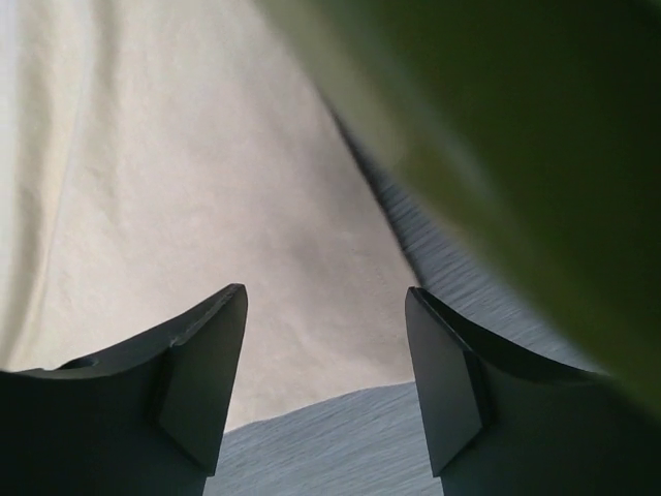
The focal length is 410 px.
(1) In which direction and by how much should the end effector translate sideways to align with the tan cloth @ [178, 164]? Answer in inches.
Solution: 3.1 inches to the left.
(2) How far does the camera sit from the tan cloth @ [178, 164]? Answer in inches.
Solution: Around 8.3 inches.
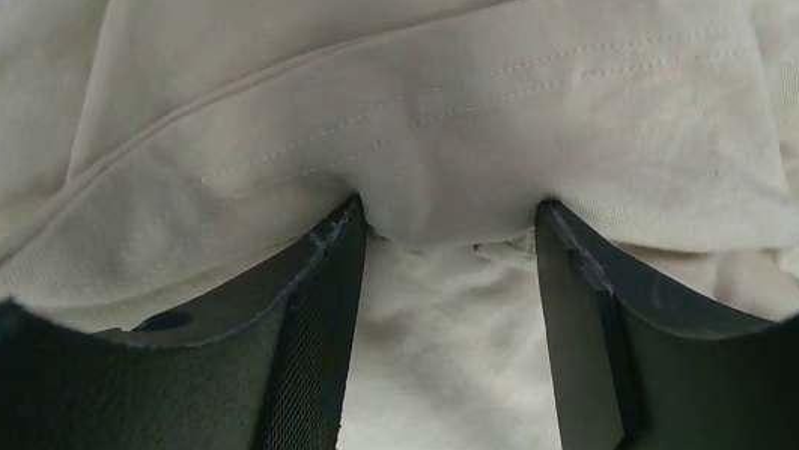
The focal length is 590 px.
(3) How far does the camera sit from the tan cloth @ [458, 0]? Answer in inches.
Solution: Around 5.6 inches.
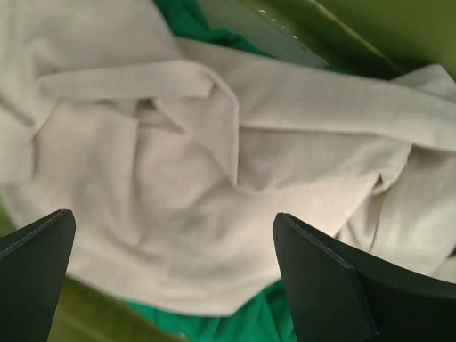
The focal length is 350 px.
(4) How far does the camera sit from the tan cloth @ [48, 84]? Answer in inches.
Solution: Around 6.9 inches.
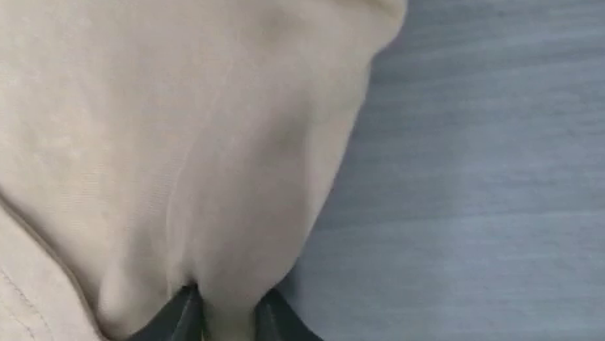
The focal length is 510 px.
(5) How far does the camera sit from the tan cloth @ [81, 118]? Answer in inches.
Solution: Around 5.7 inches.
